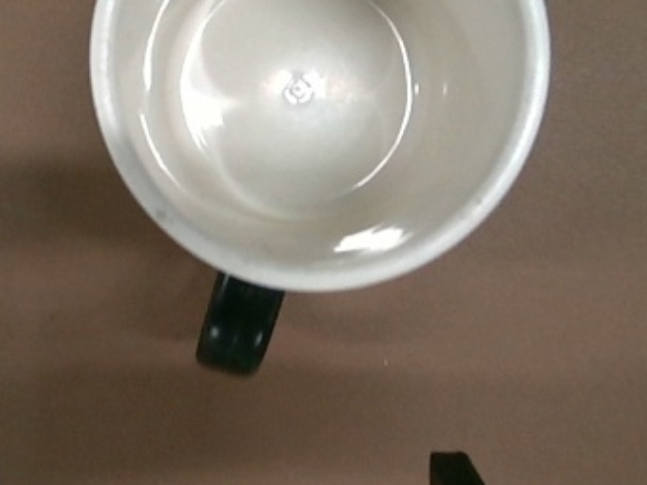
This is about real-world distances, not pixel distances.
Q1. Give me the direct distance from pixel (284,187) to pixel (552,409). A rough figure will do. Tell me briefly.
A1. Around 115 millimeters, point to point.

Q2. At what distance from the camera does pixel (552,409) appear? A rough figure will do. Tell me briefly.
A2. The depth is 252 millimeters.

Q3. Camera distance of pixel (59,29)? A rough figure will do. Tell me briefly.
A3. Roughly 224 millimeters.

Q4. Distance, pixel (59,29) to pixel (585,213)? A rough figure will do. Tell me briefly.
A4. ~178 millimeters

Q5. Range to pixel (229,21)? A rough figure will do. Tell me briefly.
A5. Roughly 225 millimeters from the viewpoint.

Q6. how far away is pixel (349,80) from pixel (225,457)
A rough figure will do. Tell me briefly.
A6. They're about 129 millimeters apart.

Q7. What is the depth value of pixel (284,187)? A rough figure will do. Tell me briefly.
A7. Close to 233 millimeters.

